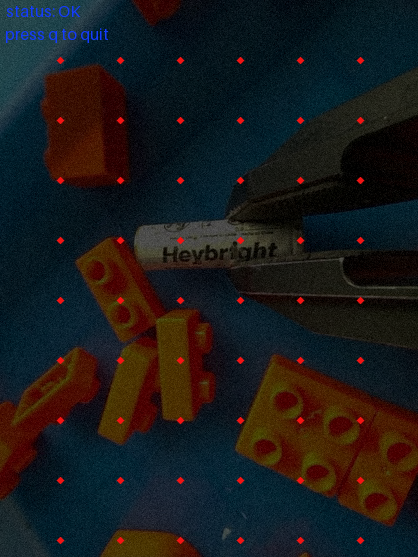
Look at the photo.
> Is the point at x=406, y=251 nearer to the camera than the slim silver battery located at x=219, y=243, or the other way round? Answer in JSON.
{"estimate": "point at x=406, y=251"}
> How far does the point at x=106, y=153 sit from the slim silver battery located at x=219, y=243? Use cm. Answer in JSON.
{"estimate_cm": 4}
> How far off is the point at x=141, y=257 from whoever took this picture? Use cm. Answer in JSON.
{"estimate_cm": 10}
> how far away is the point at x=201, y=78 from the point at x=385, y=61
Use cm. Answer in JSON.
{"estimate_cm": 5}
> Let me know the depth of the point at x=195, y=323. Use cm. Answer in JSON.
{"estimate_cm": 10}
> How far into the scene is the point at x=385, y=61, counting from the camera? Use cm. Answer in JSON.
{"estimate_cm": 9}
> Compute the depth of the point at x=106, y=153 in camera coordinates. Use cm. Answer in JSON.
{"estimate_cm": 10}
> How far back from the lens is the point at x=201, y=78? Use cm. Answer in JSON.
{"estimate_cm": 10}
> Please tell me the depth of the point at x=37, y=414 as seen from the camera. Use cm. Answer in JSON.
{"estimate_cm": 11}
